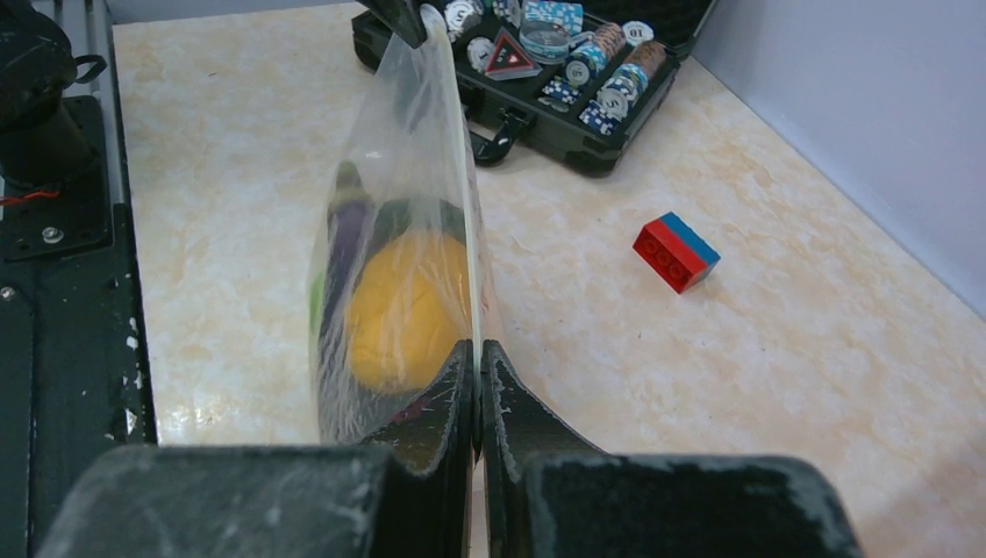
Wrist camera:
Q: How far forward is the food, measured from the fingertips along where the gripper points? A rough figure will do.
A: roughly 6 centimetres
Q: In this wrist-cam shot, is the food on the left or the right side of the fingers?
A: left
